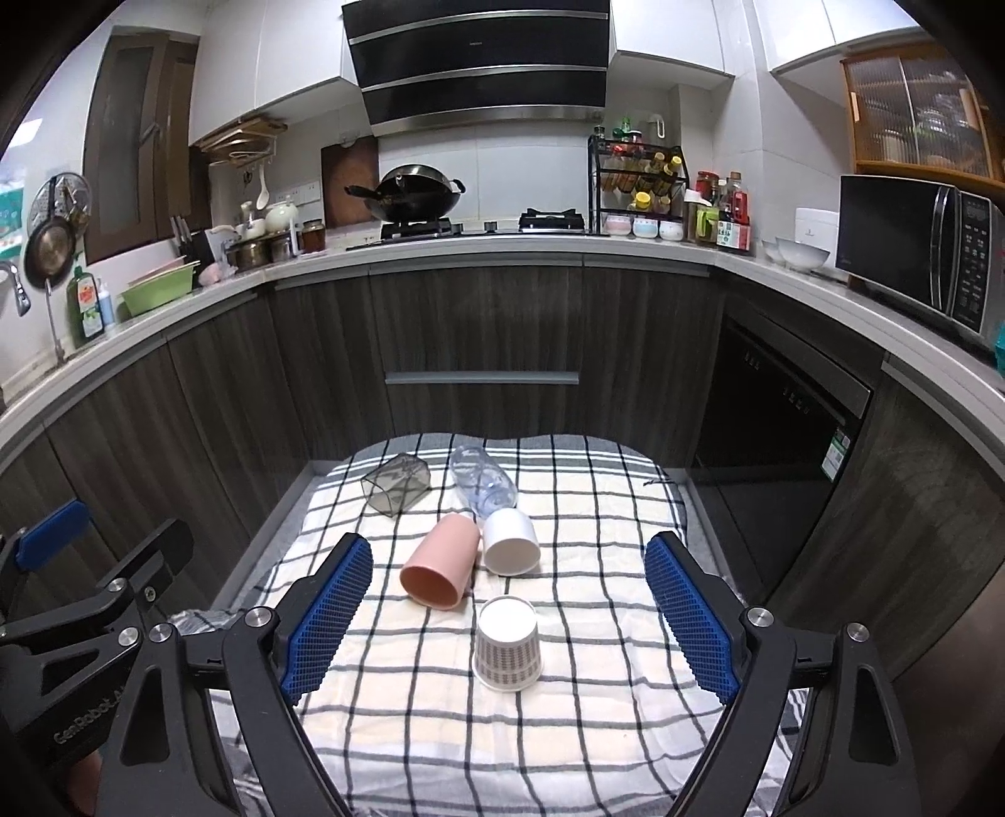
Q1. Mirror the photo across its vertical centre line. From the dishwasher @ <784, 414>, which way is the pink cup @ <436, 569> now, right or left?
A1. Right.

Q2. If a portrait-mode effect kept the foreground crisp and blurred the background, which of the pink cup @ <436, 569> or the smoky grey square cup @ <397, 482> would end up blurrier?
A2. The smoky grey square cup.

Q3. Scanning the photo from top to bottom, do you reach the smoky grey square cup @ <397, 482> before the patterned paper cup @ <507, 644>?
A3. Yes.

